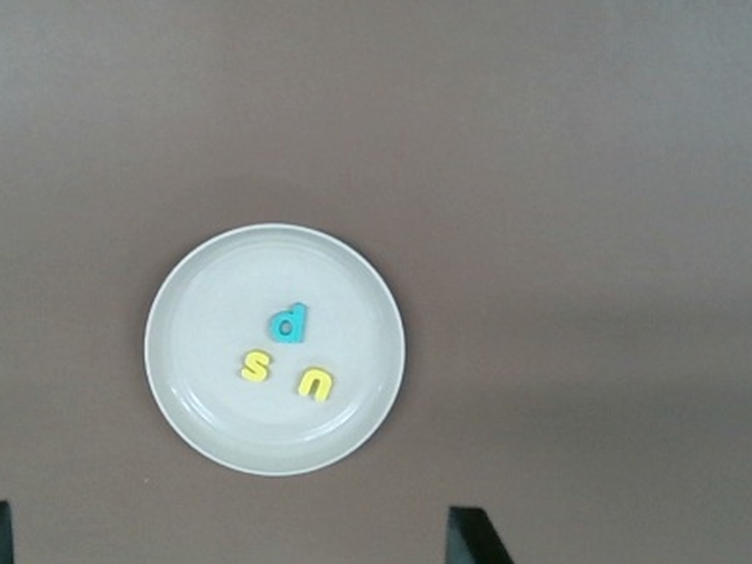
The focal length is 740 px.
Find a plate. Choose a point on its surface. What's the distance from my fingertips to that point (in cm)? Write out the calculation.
Where the fingertips would meet: pixel (236, 523), depth ≈ 16.4 cm
Plate: pixel (273, 336), depth ≈ 57.7 cm
Forward = object depth - fingertip depth = 57.7 - 16.4 = 41.3 cm
Right of the fingertips ≈ 0.2 cm
Down from the fingertips ≈ 0.4 cm
Total distance = sqrt(forward^2 + right^2 + down^2) = sqrt(41.3^2 + 0.2^2 + 0.4^2) = 41.3 cm
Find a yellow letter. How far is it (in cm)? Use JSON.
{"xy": [315, 380], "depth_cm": 57.8}
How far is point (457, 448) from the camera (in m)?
0.592
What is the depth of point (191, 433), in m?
0.580
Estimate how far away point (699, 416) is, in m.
0.579
